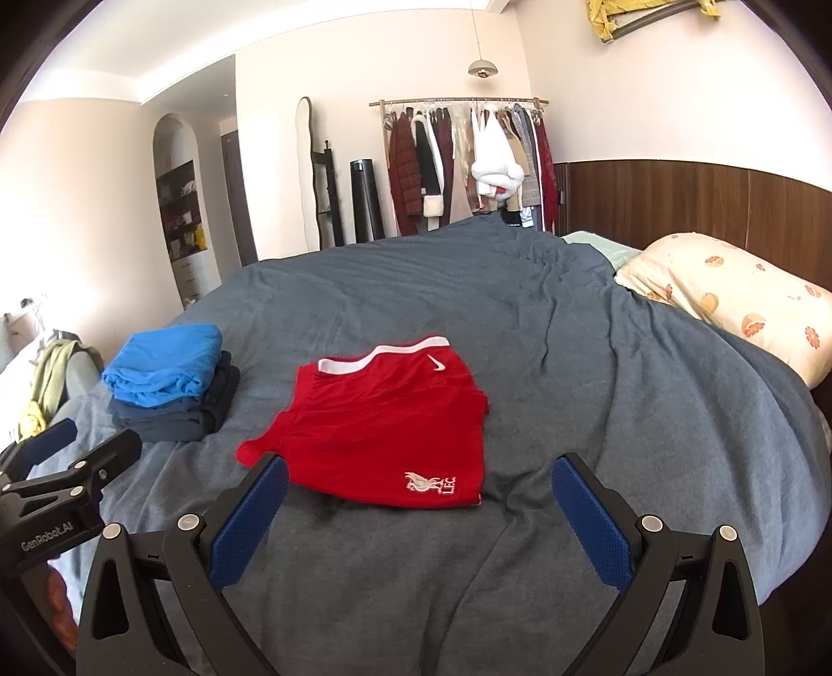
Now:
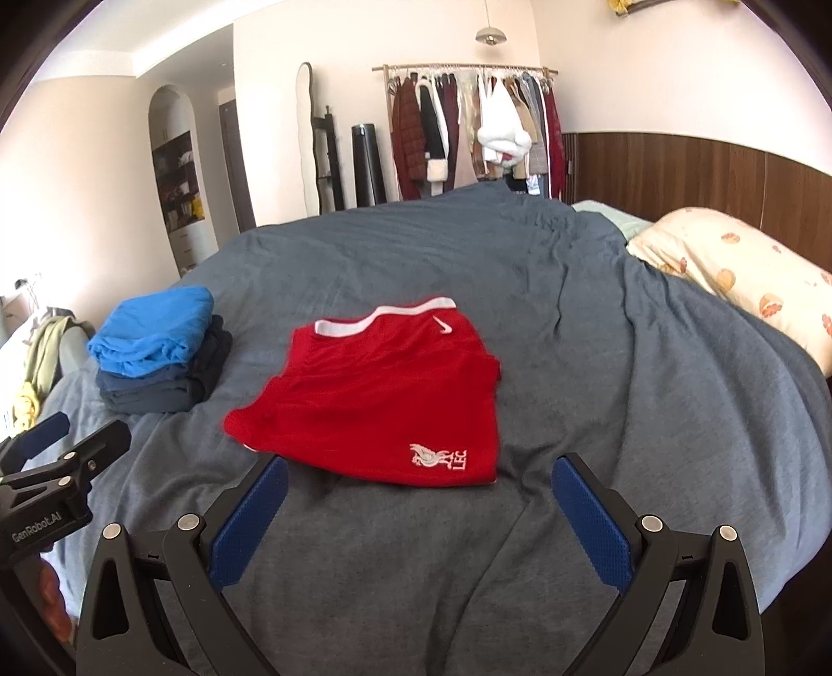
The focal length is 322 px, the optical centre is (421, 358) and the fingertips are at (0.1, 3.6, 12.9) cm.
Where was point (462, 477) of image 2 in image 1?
[450, 500]
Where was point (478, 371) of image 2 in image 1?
[467, 405]
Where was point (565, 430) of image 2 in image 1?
[545, 456]
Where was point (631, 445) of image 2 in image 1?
[604, 468]
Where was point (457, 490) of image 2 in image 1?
[446, 511]
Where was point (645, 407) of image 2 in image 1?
[622, 433]
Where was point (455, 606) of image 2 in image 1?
[445, 612]
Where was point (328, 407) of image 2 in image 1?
[332, 440]
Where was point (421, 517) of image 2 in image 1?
[414, 534]
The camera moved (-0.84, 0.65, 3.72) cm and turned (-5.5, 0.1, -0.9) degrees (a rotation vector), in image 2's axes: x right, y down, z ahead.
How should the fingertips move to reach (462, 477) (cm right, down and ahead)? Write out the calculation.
Same point in image 1: (450, 500)
Lens distortion: small
With the camera's turn undone = (450, 500) rotated by (5.5, -0.1, 0.9) degrees = (446, 465)
Parallax in x = 446 - 462 = -16 px
Pixels from centre = 446 - 421 = 25 px
Depth = (focal length * move right - pixels from centre * move ahead) / parallax = (322 * (-0.84) - 25 * 3.72) / (-16) = (-270.48 - 93) / (-16) = -363.48 / (-16) = 22.7 cm
Right of the camera ≈ 3.1 cm
Down from the camera ≈ 8.8 cm
From the fingertips = (right, down, depth) - fingertips = (3.1, 8.8, 22.7) - (0.1, 3.6, 12.9) = (3.0, 5.2, 9.8) cm
Would the fingertips close on that exact spot? no
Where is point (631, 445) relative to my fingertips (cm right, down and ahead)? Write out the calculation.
Same point in image 1: (604, 468)
Lens distortion: too large to triangulate
Depth ≈ 21.9 cm
Right of the camera ≈ 17.5 cm
Down from the camera ≈ 7.2 cm
From the fingertips = (right, down, depth) - fingertips = (17.5, 7.2, 21.9) - (0.1, 3.6, 12.9) = (17.4, 3.6, 9.0) cm
Would the fingertips close on that exact spot? no
